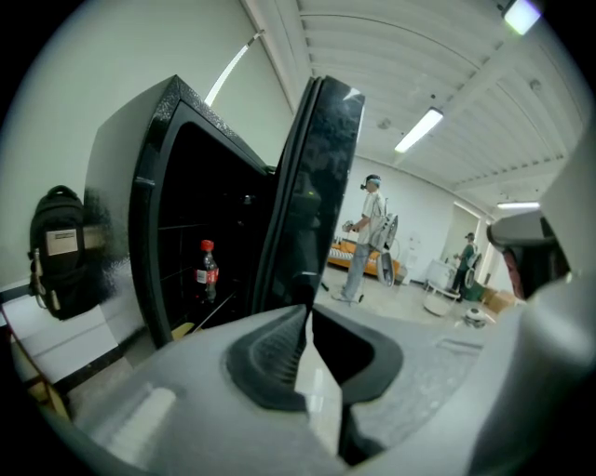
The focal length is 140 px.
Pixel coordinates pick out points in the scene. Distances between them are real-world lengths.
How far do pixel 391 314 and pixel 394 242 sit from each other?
6.798ft

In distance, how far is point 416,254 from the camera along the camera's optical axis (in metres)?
3.04

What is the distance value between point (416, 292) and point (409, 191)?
100.44 inches

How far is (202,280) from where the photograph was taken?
289 mm

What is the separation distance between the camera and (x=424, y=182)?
2958mm

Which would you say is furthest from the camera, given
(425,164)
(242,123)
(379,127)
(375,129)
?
(425,164)

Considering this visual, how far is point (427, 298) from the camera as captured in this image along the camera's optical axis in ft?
6.76

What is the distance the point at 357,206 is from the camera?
3.23m

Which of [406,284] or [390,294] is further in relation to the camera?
[406,284]

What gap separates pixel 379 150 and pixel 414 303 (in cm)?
349.5

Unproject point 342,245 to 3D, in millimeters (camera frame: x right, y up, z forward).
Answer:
(902, -191, 3118)

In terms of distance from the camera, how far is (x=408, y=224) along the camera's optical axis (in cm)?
311.7

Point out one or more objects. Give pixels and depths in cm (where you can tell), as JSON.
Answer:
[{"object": "dark door", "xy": [312, 185]}, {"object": "cola bottle", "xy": [205, 272], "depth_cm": 28.8}]

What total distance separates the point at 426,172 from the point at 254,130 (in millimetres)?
4143

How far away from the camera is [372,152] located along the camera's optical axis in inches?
117.88

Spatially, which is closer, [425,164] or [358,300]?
[358,300]

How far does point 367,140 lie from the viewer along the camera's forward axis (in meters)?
2.67

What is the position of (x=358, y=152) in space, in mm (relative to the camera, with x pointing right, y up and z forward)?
(1373, 2124, 3034)
